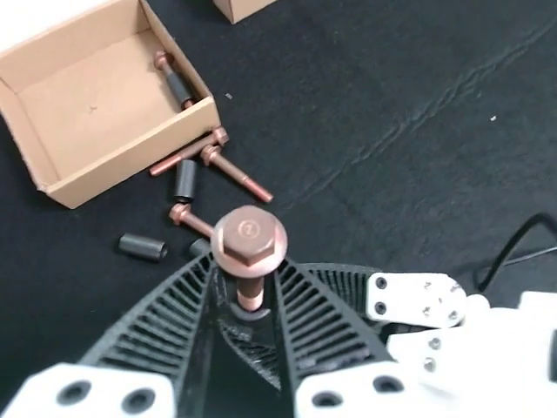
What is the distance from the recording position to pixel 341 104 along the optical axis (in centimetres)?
37.1

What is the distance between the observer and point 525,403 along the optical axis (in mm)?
130

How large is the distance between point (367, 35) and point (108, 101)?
26.4cm

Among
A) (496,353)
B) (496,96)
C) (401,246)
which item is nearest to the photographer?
(496,353)

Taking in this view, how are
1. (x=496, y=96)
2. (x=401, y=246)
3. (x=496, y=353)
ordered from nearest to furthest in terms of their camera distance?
(x=496, y=353) → (x=401, y=246) → (x=496, y=96)

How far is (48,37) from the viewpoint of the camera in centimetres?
36.2

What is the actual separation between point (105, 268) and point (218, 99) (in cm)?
18.3

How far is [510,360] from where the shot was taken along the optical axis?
13.3 centimetres

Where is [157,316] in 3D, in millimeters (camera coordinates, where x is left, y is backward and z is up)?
(30, -97, -26)

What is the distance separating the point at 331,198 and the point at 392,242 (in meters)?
0.062

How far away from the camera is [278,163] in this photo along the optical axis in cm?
35.2

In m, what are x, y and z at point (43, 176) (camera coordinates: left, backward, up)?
(0.192, -0.322, 0.027)

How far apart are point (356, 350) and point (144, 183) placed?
301 millimetres

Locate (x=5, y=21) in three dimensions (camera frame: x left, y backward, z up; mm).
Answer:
(262, -374, 180)

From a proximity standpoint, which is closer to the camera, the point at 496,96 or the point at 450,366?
the point at 450,366

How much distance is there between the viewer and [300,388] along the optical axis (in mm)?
75

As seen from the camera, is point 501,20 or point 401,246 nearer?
point 401,246

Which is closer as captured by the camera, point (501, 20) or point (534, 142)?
point (534, 142)

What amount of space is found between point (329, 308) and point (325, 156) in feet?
0.865

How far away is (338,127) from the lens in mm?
362

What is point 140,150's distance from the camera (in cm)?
32.8

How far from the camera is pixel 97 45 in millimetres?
394

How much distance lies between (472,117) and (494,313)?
10.54 inches
